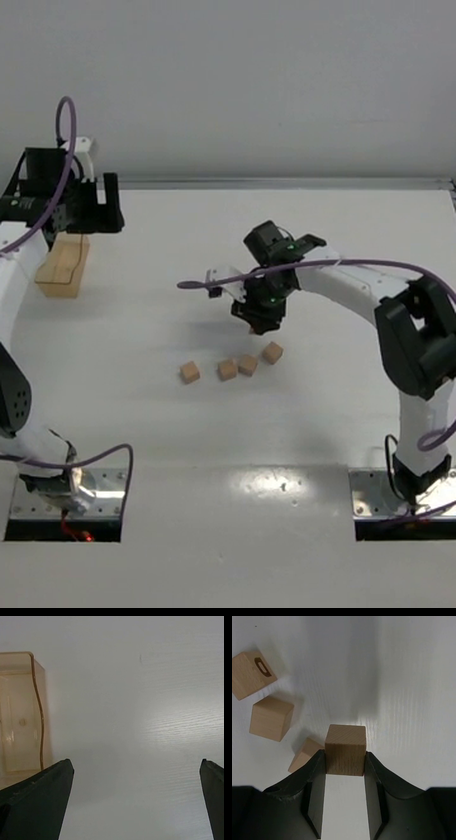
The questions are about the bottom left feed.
**To get my fingers lined up with the amber tray at (x=3, y=721), which way and how far do I move sideways? Roughly is fine.**
Around 19 cm left.

**How far past the fingertips, in the pointing direction, is the amber tray at (x=3, y=721)? Roughly is fine.**
That'd be 15 cm.

